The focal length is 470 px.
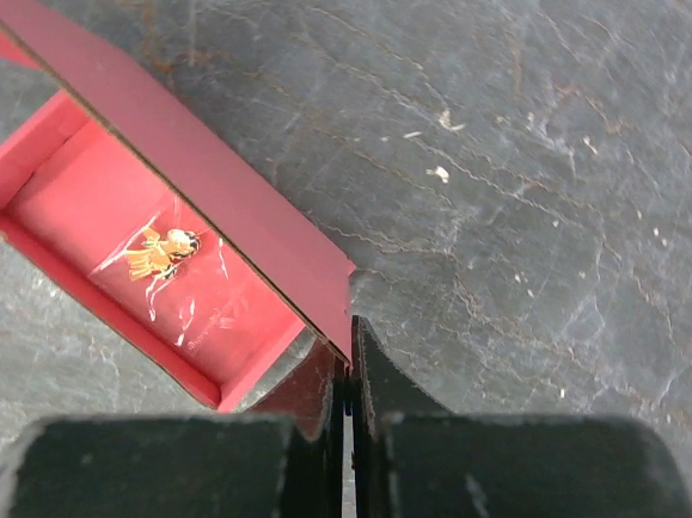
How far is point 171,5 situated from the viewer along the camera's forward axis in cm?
20.3

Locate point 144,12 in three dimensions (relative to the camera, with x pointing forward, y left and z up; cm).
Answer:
(20.3, 8.7, 10.6)

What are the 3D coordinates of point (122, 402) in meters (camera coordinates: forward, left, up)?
(0.218, 0.105, -0.068)

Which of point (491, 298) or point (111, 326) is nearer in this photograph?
point (111, 326)

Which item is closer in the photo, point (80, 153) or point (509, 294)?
point (80, 153)

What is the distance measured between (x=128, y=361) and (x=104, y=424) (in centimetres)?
20.3

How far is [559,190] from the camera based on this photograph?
0.228 metres

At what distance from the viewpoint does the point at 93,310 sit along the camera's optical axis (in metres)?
0.198

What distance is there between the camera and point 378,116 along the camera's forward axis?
0.216 m

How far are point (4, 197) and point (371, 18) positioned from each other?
17.7 cm

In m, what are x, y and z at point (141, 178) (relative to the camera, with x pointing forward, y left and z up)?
(0.206, 0.089, 0.035)

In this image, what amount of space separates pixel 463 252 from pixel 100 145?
0.170 meters

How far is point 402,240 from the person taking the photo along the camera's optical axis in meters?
0.223

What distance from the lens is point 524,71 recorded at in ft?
0.724

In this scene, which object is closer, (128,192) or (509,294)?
(128,192)

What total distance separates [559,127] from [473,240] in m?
0.069

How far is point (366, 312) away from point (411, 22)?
135 mm

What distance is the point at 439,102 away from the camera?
0.716 feet

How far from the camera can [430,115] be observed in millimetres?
218

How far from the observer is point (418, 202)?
0.728 feet

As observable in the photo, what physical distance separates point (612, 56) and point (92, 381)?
0.955 ft
